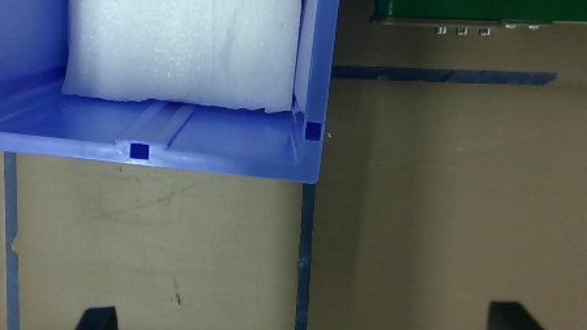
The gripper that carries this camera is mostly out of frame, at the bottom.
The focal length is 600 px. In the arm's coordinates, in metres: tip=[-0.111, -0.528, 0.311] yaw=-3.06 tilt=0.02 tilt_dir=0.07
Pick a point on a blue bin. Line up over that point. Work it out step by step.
Blue bin: pixel (17, 108)
Where the gripper would land: (281, 171)
Offset right in the image ≈ -0.161 m
Offset up in the image ≈ 0.034 m
Image right, in the arm's axes = (cos(yaw), sin(yaw)) = (cos(-3.06), sin(-3.06)) = (-0.997, -0.082)
Image up, in the arm's axes = (-sin(yaw), cos(yaw)) = (0.082, -0.997)
Move = offset right · image right + offset up · image up = -0.161 · (-0.997, -0.082) + 0.034 · (0.082, -0.997) = (0.163, -0.021) m
New position = tip + move = (-0.111, -0.528) + (0.163, -0.021) = (0.052, -0.549) m
Distance to move = √(0.163² + (-0.021)²) = 0.164 m
Lined up to begin with (within 0.02 m)? 0.164 ≥ 0.02, so no
